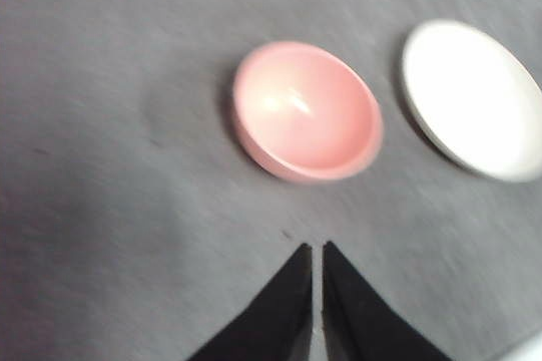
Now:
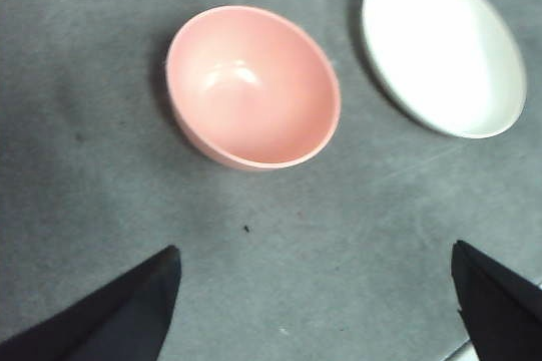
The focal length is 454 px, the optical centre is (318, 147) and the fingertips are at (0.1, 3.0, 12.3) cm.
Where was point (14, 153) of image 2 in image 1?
[100, 151]
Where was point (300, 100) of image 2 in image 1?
[345, 128]
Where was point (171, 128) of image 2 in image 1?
[232, 143]
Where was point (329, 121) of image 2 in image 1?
[370, 146]
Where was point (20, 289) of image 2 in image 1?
[94, 263]
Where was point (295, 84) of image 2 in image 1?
[342, 115]
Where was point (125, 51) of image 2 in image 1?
[200, 79]
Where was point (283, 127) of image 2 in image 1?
[327, 150]
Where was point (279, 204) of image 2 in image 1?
[316, 216]
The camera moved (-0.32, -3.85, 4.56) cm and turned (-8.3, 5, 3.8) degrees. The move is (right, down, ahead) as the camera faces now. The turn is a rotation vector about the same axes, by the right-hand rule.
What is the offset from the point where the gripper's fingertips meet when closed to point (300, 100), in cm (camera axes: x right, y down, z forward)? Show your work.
Match in image 1: (345, 128)
Lens distortion: small
With the camera's turn undone = (345, 128) rotated by (8.3, -5, -3.8) degrees = (302, 61)
Parallax in y = 61 - 100 = -39 px
Pixels from centre = 61 - 147 = -86 px
Depth = (focal length * move down - pixels from centre * move ahead) / parallax = (454 * (-3.85) - (-86) * 4.56) / (-39) = (-1747.9 - (-392.16)) / (-39) = -1355.74 / (-39) = 34.8 cm
Right of the camera = (x - centre x) * depth / focal length = (300 - 318) * 34.8 / 454 = -1.4 cm
Down from the camera = (y - centre y) * depth / focal length = (100 - 147) * 34.8 / 454 = -3.6 cm
Offset = (right, down, depth) - fingertips = (-1.4, -3.6, 34.8) - (0.1, 3.0, 12.3) = (-1.5, -6.6, 22.5) cm
Is that point where the fingertips would close? no
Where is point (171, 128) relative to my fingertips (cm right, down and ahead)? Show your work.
Match in image 1: (232, 143)
Lens distortion: small
With the camera's turn undone = (232, 143) rotated by (8.3, -5, -3.8) degrees = (187, 83)
Parallax in y = 83 - 128 = -45 px
Pixels from centre = 83 - 147 = -64 px
Depth = (focal length * move down - pixels from centre * move ahead) / parallax = (454 * (-3.85) - (-64) * 4.56) / (-45) = (-1747.9 - (-291.84)) / (-45) = -1456.06 / (-45) = 32.4 cm
Right of the camera = (x - centre x) * depth / focal length = (171 - 318) * 32.4 / 454 = -10.5 cm
Down from the camera = (y - centre y) * depth / focal length = (128 - 147) * 32.4 / 454 = -1.4 cm
Offset = (right, down, depth) - fingertips = (-10.5, -1.4, 32.4) - (0.1, 3.0, 12.3) = (-10.6, -4.4, 20.1) cm
Is that point where the fingertips would close? no
